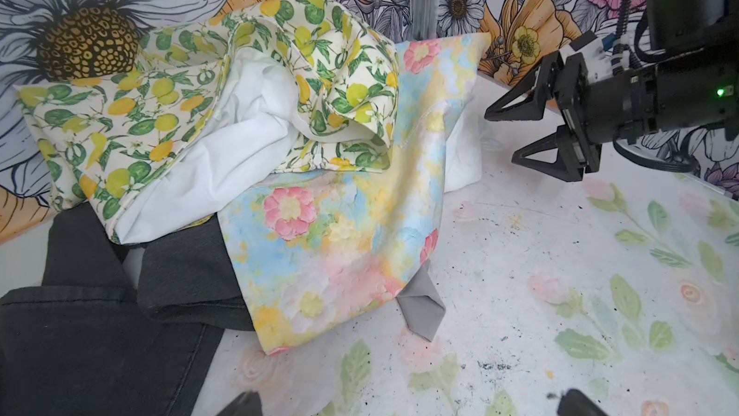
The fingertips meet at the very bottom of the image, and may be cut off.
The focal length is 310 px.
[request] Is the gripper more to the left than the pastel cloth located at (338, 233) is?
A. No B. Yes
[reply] A.
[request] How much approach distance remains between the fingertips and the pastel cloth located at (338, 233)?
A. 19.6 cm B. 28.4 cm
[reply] A.
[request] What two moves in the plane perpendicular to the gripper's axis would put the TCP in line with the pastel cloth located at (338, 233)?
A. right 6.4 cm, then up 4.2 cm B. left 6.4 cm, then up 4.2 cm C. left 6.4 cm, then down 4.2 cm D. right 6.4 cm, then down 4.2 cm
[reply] C.
